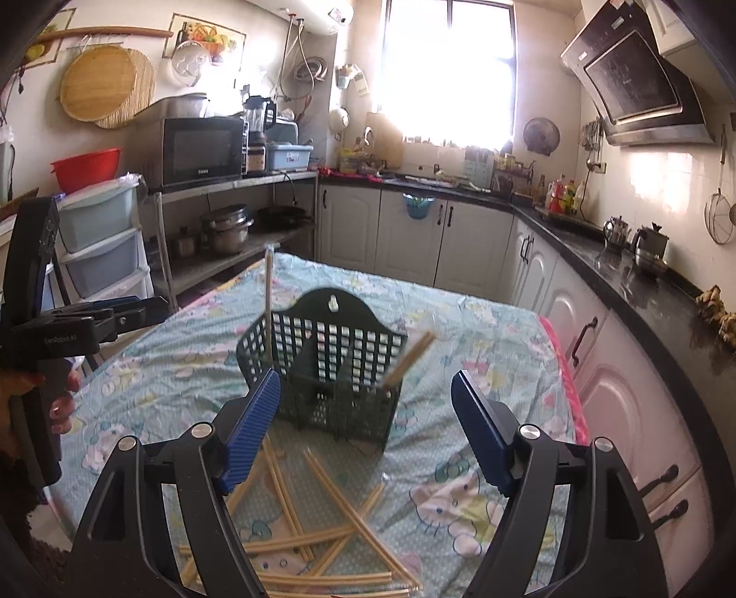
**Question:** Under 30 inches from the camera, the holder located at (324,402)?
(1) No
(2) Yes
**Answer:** (2)

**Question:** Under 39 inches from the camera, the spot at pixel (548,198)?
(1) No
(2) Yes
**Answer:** (1)

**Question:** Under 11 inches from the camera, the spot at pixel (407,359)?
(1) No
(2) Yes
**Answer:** (2)

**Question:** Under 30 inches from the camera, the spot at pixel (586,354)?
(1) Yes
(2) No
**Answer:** (1)

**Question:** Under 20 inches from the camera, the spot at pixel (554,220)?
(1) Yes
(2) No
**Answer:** (2)

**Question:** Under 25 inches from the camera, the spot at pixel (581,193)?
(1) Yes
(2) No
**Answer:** (2)

